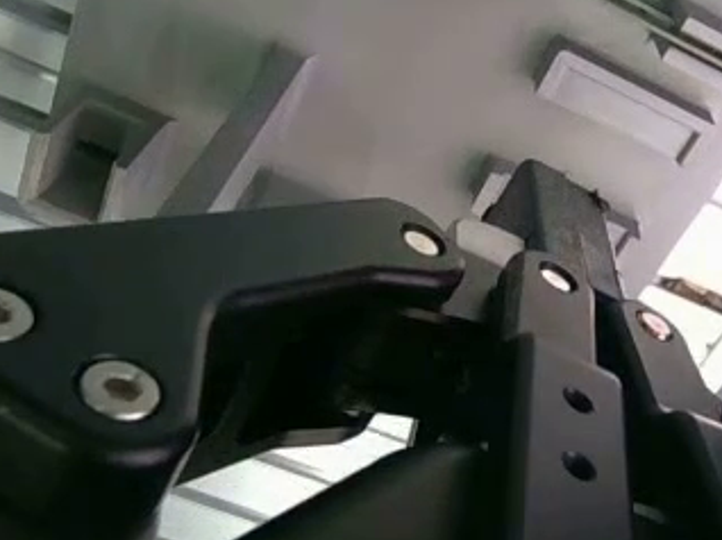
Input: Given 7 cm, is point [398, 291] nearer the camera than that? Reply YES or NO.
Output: NO
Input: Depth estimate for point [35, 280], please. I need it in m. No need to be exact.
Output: 0.08
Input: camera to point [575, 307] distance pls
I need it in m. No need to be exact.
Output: 0.12
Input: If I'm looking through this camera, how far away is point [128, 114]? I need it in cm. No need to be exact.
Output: 32
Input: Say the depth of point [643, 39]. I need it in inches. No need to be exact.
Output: 11
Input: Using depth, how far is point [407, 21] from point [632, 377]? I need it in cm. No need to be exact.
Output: 19
